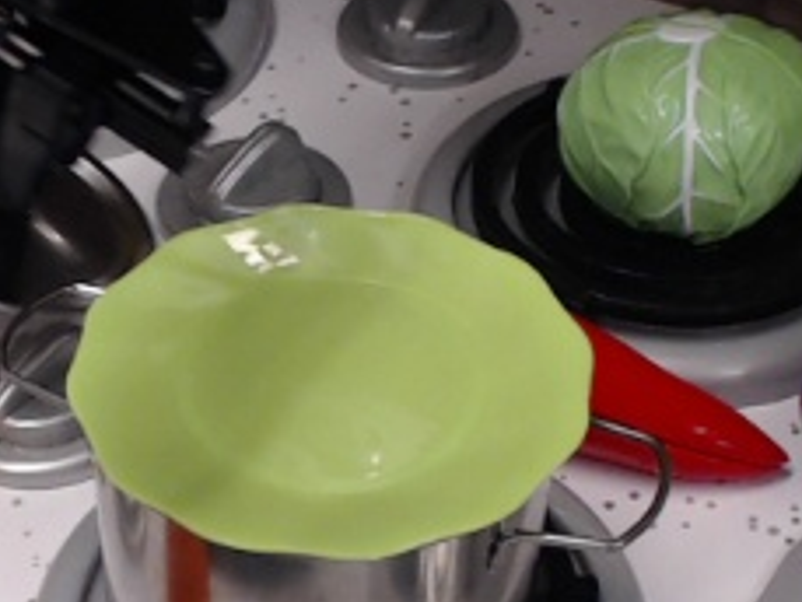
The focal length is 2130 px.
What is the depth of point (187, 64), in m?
0.467
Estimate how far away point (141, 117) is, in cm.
48.2
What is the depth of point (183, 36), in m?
0.472
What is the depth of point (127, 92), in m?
0.483
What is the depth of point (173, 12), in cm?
47.5
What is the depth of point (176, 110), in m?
0.478
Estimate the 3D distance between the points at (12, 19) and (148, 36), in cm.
3.8
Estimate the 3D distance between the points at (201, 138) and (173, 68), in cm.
2.2
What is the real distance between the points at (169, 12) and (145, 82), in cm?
1.9
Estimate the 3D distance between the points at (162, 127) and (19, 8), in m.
0.041
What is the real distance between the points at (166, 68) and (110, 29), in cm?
1.5
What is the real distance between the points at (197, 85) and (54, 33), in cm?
4.4
